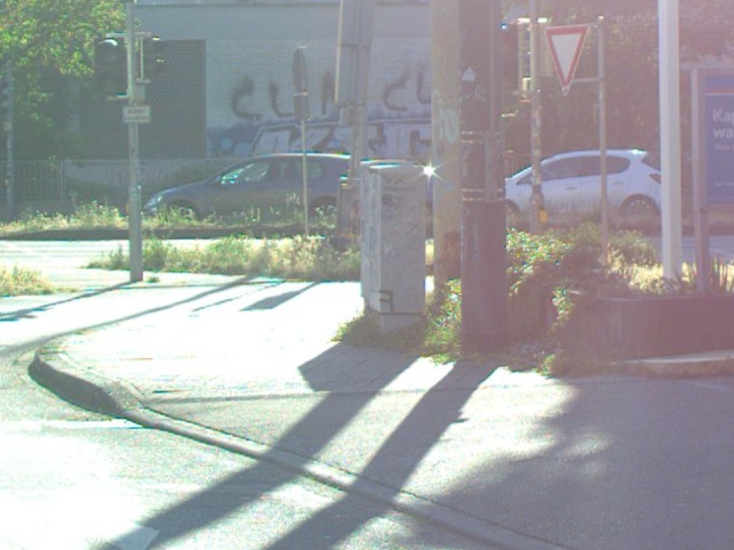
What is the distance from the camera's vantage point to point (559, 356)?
23918mm

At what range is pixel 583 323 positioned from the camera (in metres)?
24.3

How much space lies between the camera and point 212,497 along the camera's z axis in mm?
16933

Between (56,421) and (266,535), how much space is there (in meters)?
7.46

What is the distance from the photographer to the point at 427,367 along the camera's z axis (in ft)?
79.5

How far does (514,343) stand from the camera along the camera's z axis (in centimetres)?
2409

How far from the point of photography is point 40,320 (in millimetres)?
34282

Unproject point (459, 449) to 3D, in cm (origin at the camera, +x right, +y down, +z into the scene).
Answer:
(50, 94, 1870)

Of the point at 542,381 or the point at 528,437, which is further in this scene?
the point at 542,381

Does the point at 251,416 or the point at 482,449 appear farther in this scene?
the point at 251,416

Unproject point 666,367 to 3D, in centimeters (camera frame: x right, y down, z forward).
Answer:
(185, 58, 2134)

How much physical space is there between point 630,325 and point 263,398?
8.28 feet

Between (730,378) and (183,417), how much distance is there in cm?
360

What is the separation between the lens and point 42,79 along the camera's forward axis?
76604mm

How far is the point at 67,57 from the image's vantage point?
7686 cm

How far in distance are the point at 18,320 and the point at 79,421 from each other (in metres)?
12.0

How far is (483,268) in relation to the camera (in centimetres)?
2967

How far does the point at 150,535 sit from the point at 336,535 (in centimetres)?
84

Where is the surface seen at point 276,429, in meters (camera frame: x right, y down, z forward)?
(-0.55, 0.93, 20.83)

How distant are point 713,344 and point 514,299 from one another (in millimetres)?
2057
